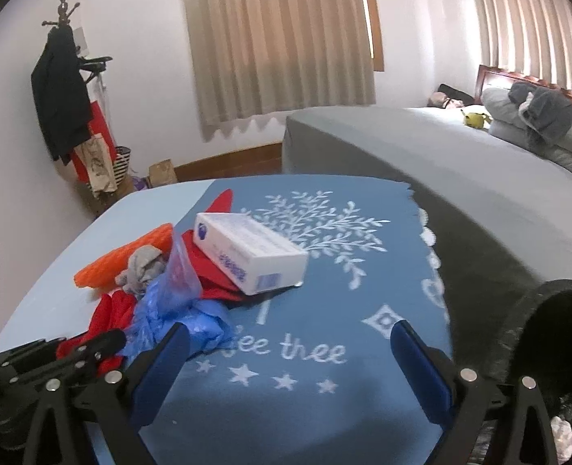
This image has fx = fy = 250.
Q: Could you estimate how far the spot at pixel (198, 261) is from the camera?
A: 211 mm.
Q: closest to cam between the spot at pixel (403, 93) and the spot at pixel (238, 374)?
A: The spot at pixel (238, 374).
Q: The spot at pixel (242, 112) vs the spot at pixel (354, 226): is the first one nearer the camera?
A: Nope.
